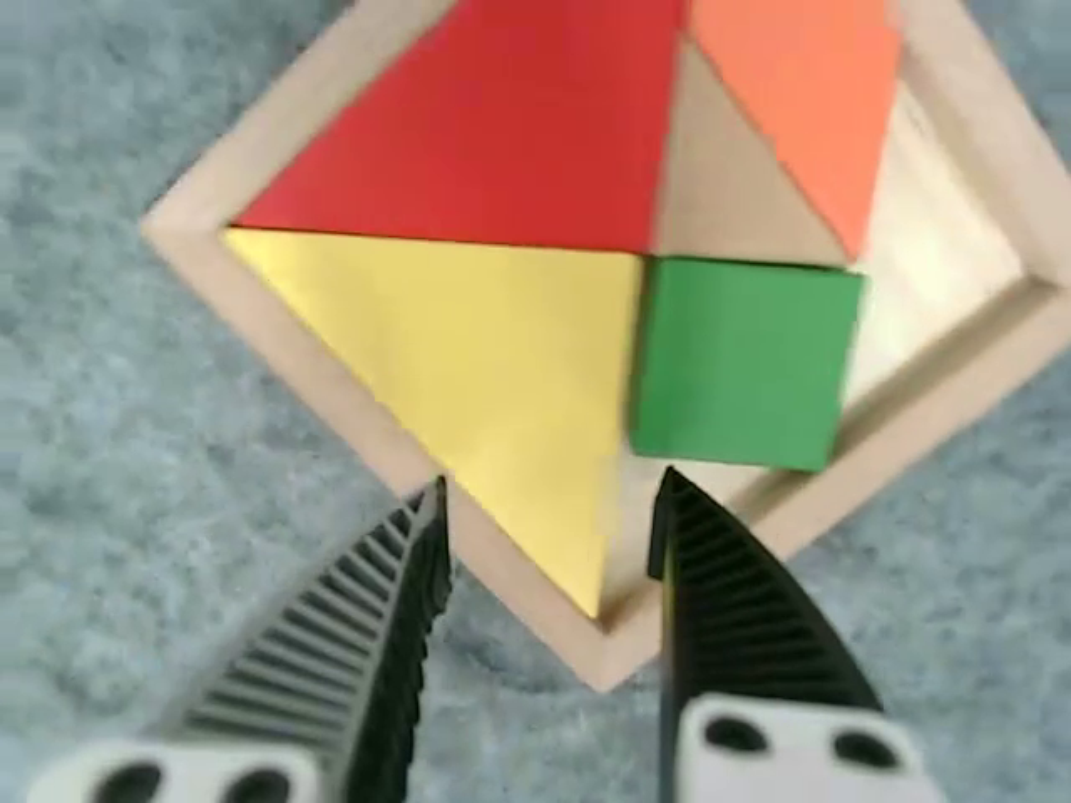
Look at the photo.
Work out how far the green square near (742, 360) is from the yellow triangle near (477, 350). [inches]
1.8 inches
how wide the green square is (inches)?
1.5 inches
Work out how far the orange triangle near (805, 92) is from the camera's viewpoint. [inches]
4.8 inches
